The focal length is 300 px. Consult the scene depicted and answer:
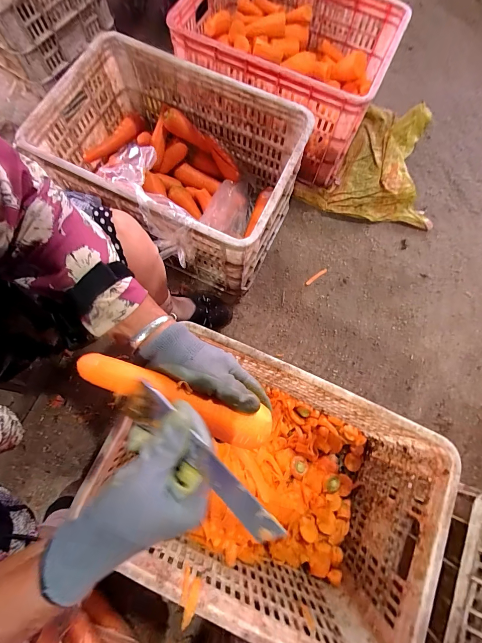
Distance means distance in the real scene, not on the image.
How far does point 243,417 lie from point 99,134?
782mm

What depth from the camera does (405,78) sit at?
39.90 inches

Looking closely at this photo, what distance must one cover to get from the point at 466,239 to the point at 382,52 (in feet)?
1.83

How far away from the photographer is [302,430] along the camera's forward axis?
68.1cm

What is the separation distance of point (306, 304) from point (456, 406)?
45.5 cm

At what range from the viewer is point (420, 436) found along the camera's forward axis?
474 millimetres

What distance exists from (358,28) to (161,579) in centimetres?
125.8

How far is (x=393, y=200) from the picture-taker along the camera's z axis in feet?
2.83

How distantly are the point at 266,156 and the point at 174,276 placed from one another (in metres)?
0.39

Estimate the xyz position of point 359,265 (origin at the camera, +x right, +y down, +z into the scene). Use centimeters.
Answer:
(33.5, -15.7, 84.1)

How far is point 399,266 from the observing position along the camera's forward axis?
839mm

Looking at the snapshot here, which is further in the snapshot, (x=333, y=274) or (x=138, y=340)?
(x=333, y=274)

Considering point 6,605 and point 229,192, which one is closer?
point 6,605

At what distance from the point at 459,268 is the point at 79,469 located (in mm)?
1119

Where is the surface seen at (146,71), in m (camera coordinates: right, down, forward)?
(-0.216, -0.572, 0.680)

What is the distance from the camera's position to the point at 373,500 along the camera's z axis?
599 millimetres

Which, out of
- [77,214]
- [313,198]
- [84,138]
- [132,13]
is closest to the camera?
[77,214]

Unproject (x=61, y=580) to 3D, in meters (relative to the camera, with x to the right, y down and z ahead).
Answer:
(-0.127, 0.183, 0.210)

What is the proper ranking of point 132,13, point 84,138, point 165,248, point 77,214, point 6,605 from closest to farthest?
point 6,605 → point 77,214 → point 165,248 → point 84,138 → point 132,13

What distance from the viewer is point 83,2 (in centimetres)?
79.7

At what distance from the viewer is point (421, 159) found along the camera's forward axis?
3.056 ft

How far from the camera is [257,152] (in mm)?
756

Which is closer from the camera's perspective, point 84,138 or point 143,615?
point 143,615
